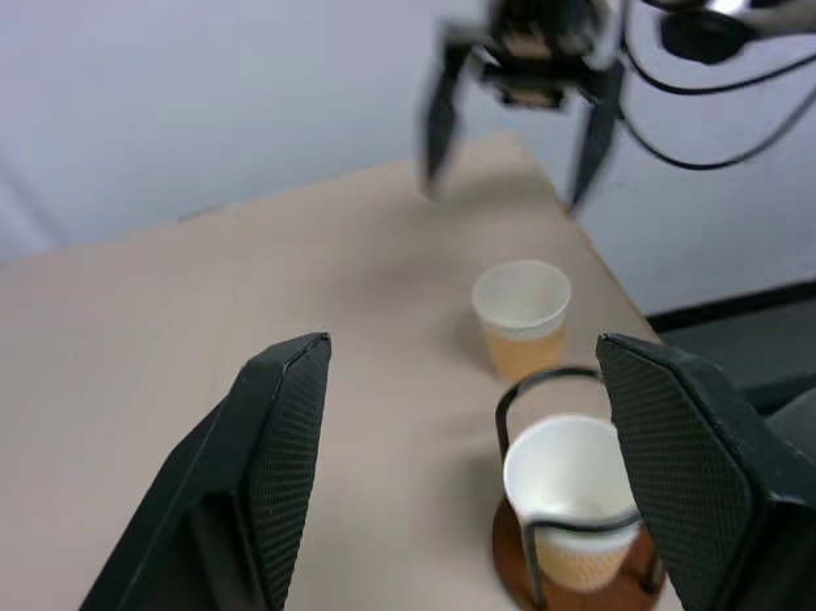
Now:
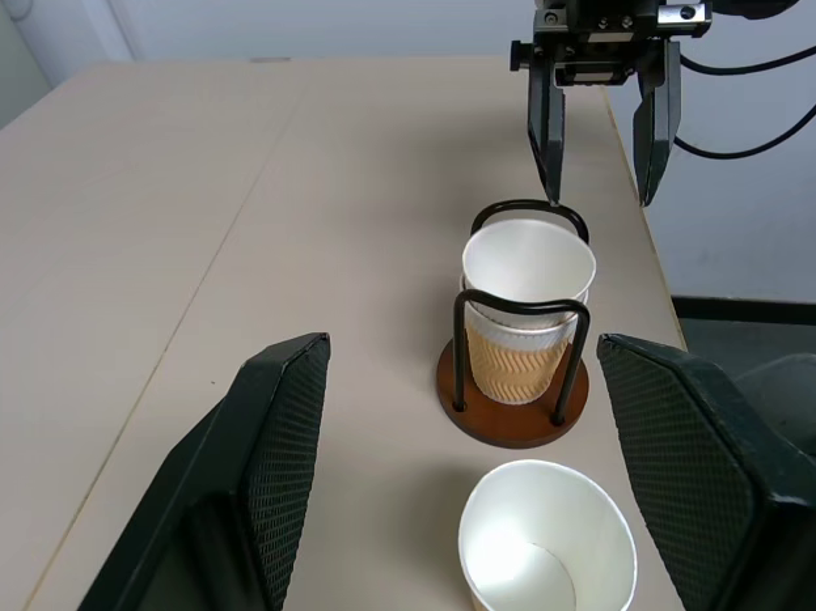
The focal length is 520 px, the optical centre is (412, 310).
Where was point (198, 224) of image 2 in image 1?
[173, 427]
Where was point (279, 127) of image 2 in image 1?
[229, 287]
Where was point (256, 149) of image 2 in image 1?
[211, 320]
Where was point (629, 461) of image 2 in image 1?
on the gripper
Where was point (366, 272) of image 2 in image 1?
[372, 440]
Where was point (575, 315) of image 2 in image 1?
hidden
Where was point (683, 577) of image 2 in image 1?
on the gripper
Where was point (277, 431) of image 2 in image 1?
on the gripper
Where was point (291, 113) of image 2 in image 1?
[236, 268]
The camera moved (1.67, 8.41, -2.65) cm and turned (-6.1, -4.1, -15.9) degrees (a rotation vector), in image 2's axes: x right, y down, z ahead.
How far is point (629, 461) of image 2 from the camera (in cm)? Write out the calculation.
Match in image 1: it moves with the camera, so can't triangulate
Estimated depth ~ 9.3 cm
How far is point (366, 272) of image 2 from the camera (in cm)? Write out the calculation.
Match in image 1: (372, 440)
Lens distortion: small
Corrected for the turn = (372, 440) rotated by (6.1, 4.1, 15.9) degrees = (384, 372)
Parallax in y = 372 - 272 = 100 px
Pixels from centre = 372 - 310 = 62 px
Depth = (focal length * move down - pixels from centre * move ahead) / parallax = (520 * 8.41 - 62 * (-2.65)) / 100 = (4373.2 - (-164.3)) / 100 = 4537.5 / 100 = 45.4 cm
